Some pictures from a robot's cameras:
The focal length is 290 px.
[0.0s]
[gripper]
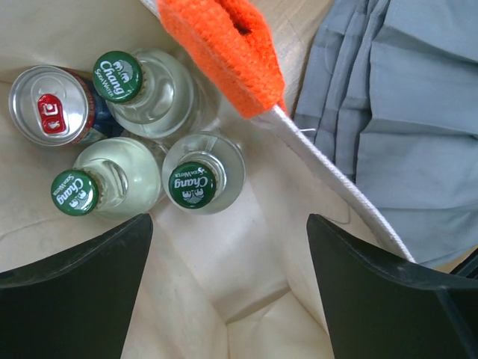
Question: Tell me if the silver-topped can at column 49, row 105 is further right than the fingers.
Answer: no

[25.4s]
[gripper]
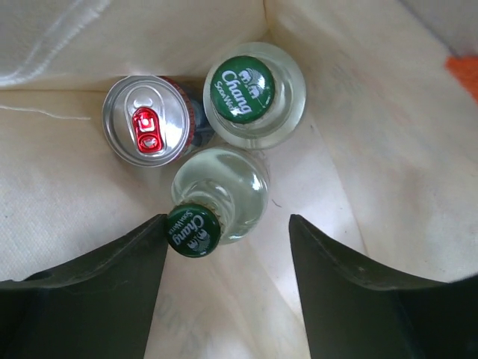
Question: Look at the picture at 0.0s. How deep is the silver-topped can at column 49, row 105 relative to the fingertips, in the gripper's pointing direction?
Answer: about 3.1 in

